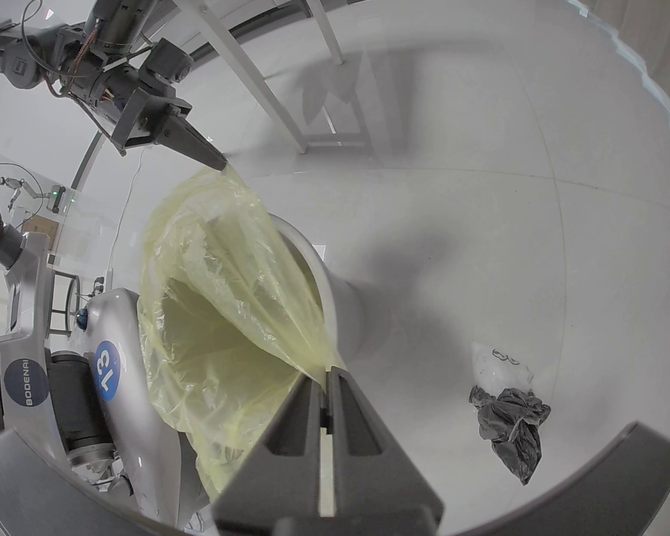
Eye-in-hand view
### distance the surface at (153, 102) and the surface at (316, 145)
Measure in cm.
About 42.6 centimetres

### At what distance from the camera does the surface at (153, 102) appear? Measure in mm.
About 115 millimetres

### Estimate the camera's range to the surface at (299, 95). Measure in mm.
About 562 millimetres

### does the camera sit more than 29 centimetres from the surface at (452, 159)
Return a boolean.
True

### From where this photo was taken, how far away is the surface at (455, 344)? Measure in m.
About 0.327 metres

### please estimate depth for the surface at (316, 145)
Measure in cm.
About 49.4 centimetres

